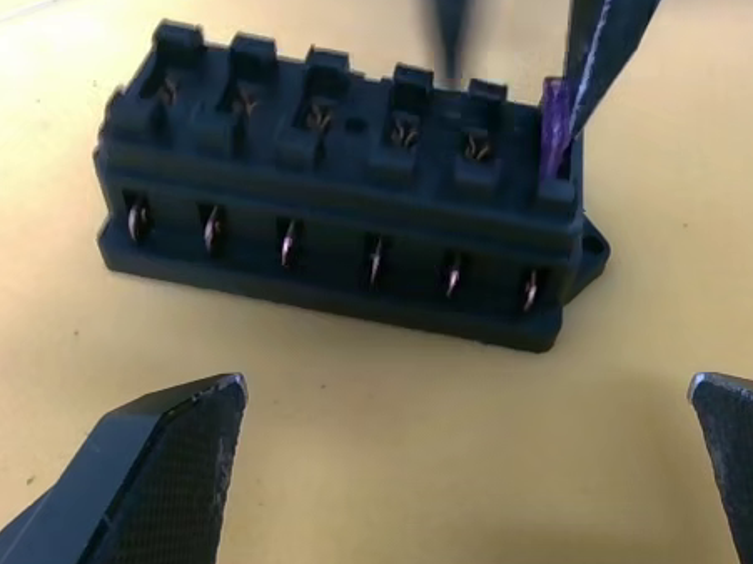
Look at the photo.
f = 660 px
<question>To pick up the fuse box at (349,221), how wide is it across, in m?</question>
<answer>0.046 m or so.</answer>
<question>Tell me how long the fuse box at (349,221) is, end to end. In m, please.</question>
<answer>Approximately 0.097 m.</answer>
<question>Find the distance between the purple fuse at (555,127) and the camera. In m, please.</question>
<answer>It's roughly 0.114 m from the lens.</answer>
